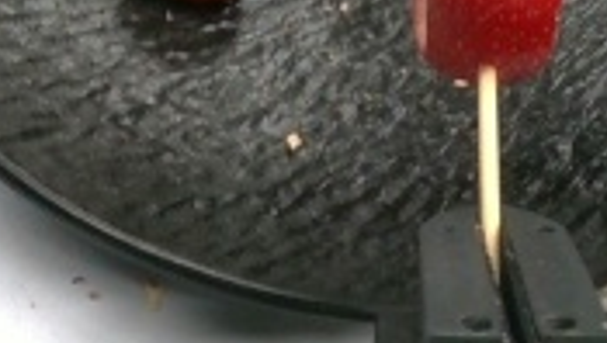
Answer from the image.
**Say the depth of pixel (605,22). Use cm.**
23.3 centimetres

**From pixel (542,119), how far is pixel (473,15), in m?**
0.121 metres

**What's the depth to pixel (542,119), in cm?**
20.2 centimetres

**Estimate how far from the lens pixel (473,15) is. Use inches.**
3.5 inches

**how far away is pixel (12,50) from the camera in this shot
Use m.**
0.168 metres

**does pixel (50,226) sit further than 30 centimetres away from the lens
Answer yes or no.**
No

